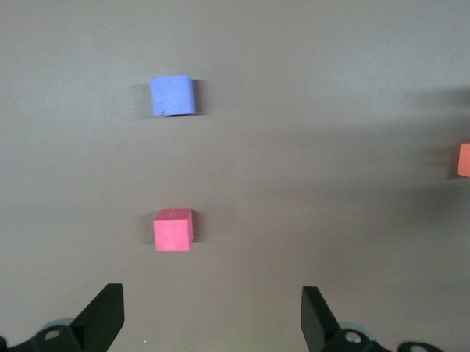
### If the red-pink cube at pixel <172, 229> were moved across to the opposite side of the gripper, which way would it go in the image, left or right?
Right.

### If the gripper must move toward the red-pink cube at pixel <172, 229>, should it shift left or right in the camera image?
Left.

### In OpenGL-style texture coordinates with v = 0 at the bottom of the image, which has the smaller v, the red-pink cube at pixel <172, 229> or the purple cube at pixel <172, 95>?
The red-pink cube.

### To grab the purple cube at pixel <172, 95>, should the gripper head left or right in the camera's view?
Left.

